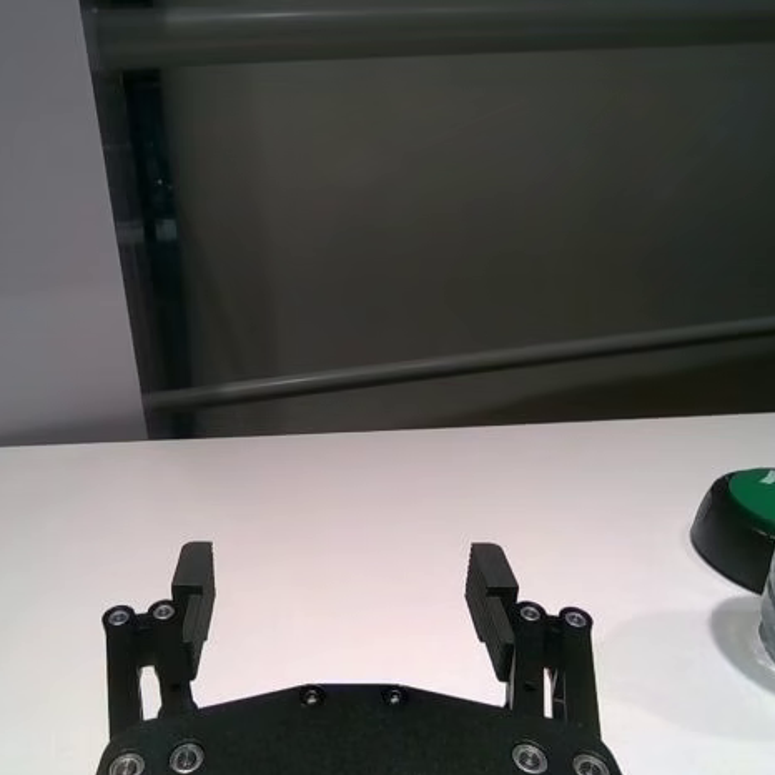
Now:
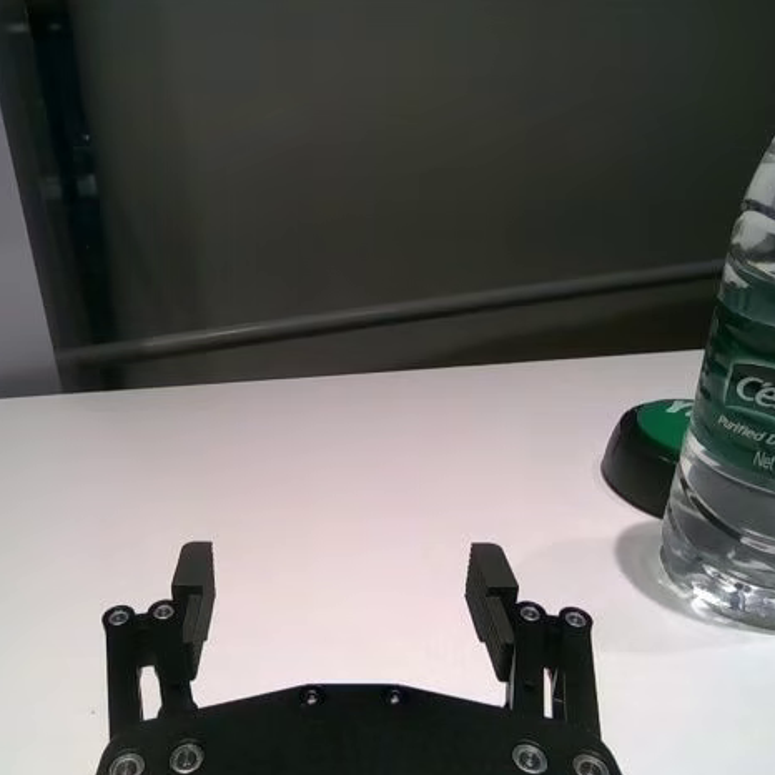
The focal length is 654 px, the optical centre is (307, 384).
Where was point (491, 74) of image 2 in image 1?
[565, 126]
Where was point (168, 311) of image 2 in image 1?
[242, 355]
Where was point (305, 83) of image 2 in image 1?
[380, 138]
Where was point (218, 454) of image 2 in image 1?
[299, 506]
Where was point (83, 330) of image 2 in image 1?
[161, 375]
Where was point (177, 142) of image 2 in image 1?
[256, 194]
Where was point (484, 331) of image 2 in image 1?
[556, 380]
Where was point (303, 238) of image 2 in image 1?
[375, 286]
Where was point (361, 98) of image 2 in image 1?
[435, 152]
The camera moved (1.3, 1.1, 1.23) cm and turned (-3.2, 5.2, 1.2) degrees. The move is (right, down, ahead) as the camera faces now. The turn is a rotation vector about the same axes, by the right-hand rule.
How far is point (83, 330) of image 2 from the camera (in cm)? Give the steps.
Match in image 1: (161, 375)
Lens distortion: small
Without the rotation = (161, 375) rotated by (3.2, -5.2, -1.2) degrees = (96, 341)
Disparity in x = 96 - 83 = 13 px
Pixels from centre = 96 - 307 = -211 px
Depth = (focal length * move right - pixels from centre * move ahead) / disparity = (654 * 1.3 - (-211) * 1.23) / 13 = (850.2 - (-259.53)) / 13 = 1109.73 / 13 = 85.4 cm
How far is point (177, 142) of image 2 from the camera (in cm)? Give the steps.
Match in image 1: (256, 194)
Lens distortion: small
Without the rotation = (256, 194) rotated by (3.2, -5.2, -1.2) degrees = (190, 153)
Disparity in x = 190 - 177 = 13 px
Pixels from centre = 190 - 307 = -117 px
Depth = (focal length * move right - pixels from centre * move ahead) / disparity = (654 * 1.3 - (-117) * 1.23) / 13 = (850.2 - (-143.91)) / 13 = 994.11 / 13 = 76.5 cm
